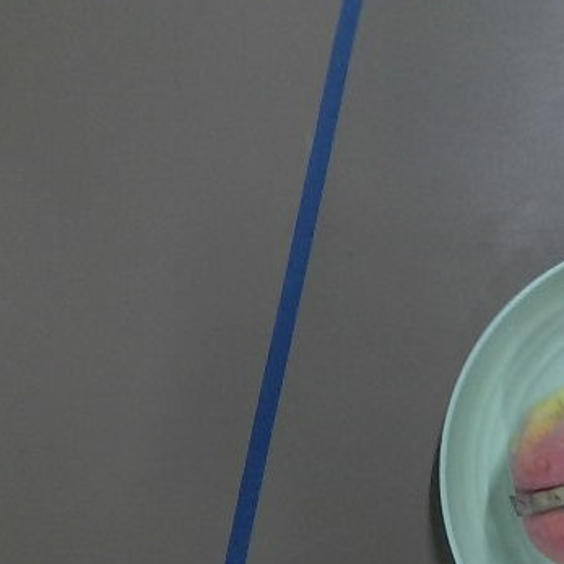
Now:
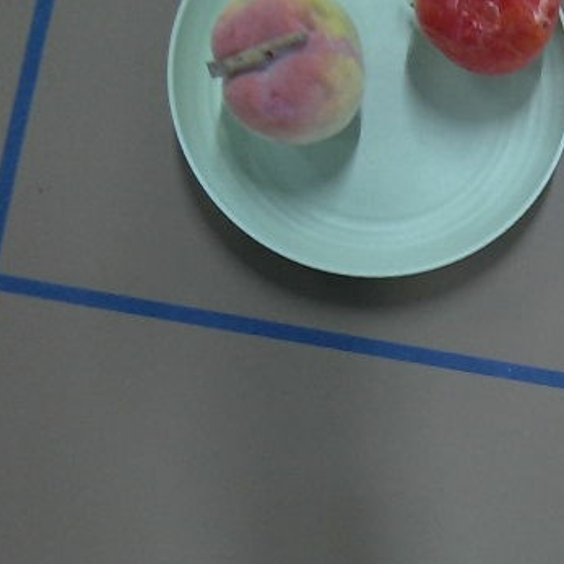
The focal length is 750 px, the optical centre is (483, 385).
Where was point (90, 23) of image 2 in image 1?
[331, 392]
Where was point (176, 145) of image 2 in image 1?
[433, 537]
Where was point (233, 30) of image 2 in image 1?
[548, 463]
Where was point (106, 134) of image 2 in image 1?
[350, 525]
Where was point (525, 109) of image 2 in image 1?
out of view
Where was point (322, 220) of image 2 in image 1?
out of view
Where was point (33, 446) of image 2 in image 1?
out of view
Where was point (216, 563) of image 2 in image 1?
out of view
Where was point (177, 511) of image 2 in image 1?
out of view
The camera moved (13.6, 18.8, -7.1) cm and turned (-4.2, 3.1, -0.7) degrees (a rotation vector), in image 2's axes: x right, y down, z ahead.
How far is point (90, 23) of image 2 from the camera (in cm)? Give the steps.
Match in image 1: (331, 392)
Lens distortion: small
With the camera's turn undone = (331, 392) rotated by (4.2, -3.1, 0.7) degrees = (288, 335)
Parallax in y = 335 - 23 = 312 px
Pixels from centre = 335 - 385 = -50 px
Depth = (focal length * move down - pixels from centre * move ahead) / parallax = (750 * 18.8 - (-50) * (-7.1)) / 312 = (14100 - 355) / 312 = 13745 / 312 = 44.1 cm
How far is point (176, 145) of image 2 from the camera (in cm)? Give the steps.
Match in image 1: (433, 537)
Lens distortion: small
With the camera's turn undone = (433, 537) rotated by (4.2, -3.1, 0.7) degrees = (391, 480)
Parallax in y = 480 - 145 = 335 px
Pixels from centre = 480 - 385 = 95 px
Depth = (focal length * move down - pixels from centre * move ahead) / parallax = (750 * 18.8 - 95 * (-7.1)) / 335 = (14100 - (-674.5)) / 335 = 14774.5 / 335 = 44.1 cm
